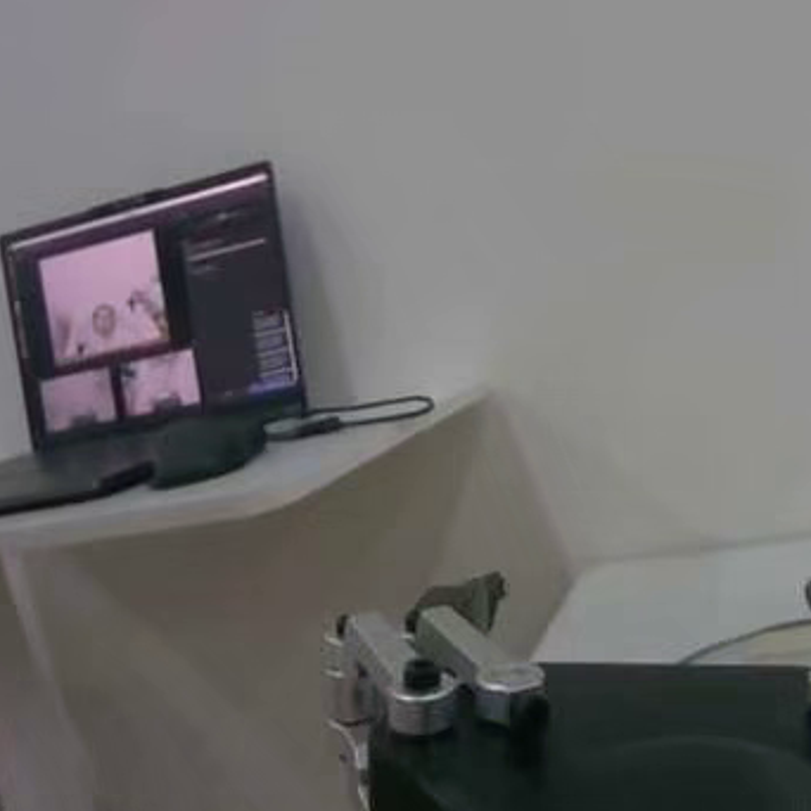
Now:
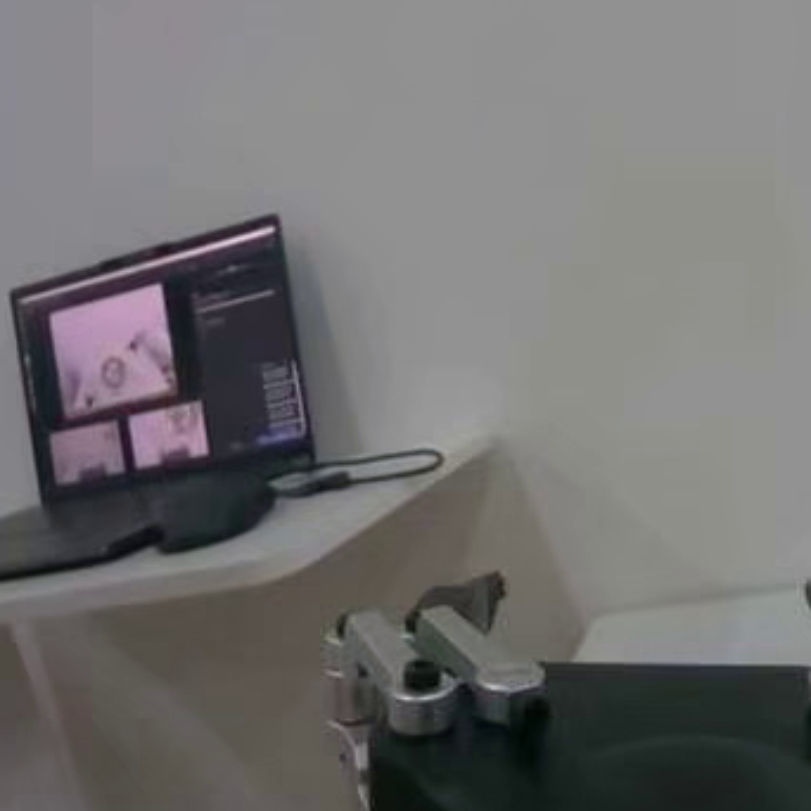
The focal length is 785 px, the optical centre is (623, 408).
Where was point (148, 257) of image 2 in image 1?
[139, 203]
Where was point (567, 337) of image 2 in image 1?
[560, 289]
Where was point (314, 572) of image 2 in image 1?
[305, 521]
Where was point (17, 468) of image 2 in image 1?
[8, 416]
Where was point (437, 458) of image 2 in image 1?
[428, 404]
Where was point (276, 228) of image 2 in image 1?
[268, 176]
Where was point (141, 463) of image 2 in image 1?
[132, 411]
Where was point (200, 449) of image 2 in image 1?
[192, 397]
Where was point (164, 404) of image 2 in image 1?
[156, 351]
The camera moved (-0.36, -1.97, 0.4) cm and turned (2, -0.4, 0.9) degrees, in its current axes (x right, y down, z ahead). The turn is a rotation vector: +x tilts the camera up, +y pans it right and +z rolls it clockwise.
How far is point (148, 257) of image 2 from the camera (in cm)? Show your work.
In image 1: (139, 203)
Lens distortion: small
With the camera's turn undone = (139, 203) rotated by (-2, 0.4, -0.9) degrees = (148, 240)
Disparity in y = 240 − 257 = -17 px
Pixels from centre = 240 − 408 = -168 px
Depth = (focal length × move down − pixels from centre × move ahead) ÷ disparity = (785 × (-1.97) − (-168) × 0.4) ÷ (-17) = (-1546.45 − (-67.2)) ÷ (-17) = -1479.25 ÷ (-17) = 87.0 cm
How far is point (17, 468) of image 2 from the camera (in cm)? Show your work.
In image 1: (8, 416)
Lens distortion: too large to triangulate
Depth by eye ≈ 97.0 cm
